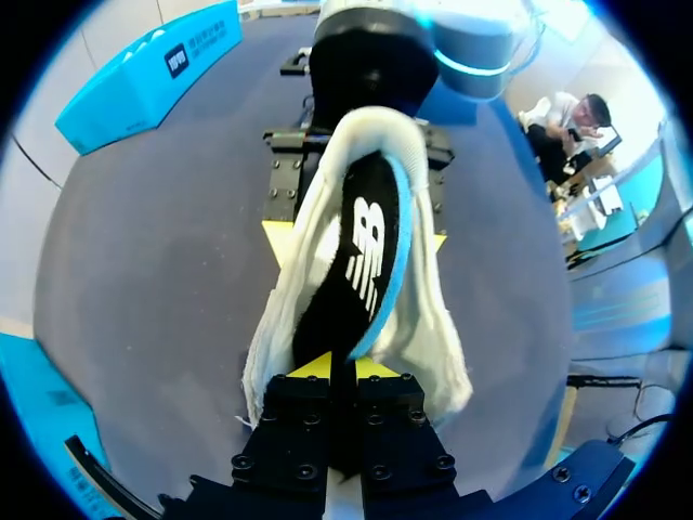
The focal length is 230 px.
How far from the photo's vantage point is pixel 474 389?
16.9cm

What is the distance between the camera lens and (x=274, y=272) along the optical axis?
0.18 m

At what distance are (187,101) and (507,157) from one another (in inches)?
20.29

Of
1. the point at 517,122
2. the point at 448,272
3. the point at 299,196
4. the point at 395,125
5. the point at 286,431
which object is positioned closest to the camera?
the point at 286,431

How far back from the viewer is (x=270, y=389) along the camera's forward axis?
0.08 m

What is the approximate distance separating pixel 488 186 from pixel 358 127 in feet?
0.77

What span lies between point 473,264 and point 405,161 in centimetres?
15.6

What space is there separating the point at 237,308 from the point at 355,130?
0.503ft

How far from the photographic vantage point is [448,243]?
0.20 m

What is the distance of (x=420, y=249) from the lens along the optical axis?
103 mm

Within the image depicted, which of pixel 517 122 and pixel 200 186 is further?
pixel 517 122

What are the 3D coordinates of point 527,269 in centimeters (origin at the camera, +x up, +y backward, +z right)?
(-0.5, -21.1, 22.0)

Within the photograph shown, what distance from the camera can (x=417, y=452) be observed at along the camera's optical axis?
4.9 centimetres

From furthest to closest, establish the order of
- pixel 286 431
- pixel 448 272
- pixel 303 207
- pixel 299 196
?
pixel 448 272 → pixel 299 196 → pixel 303 207 → pixel 286 431

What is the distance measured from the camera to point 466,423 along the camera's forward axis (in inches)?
6.25

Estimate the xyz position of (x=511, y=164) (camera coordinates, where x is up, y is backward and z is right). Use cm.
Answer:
(15.6, -25.9, 25.8)

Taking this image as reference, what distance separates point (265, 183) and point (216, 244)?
2.90 inches

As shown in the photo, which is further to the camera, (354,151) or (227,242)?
(227,242)

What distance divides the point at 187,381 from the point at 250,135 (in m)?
0.26

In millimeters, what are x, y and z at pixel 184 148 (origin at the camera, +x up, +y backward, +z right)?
(143, -203, -197)

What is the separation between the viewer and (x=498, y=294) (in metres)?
0.20

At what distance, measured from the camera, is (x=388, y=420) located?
0.07m

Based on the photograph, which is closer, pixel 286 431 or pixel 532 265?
pixel 286 431
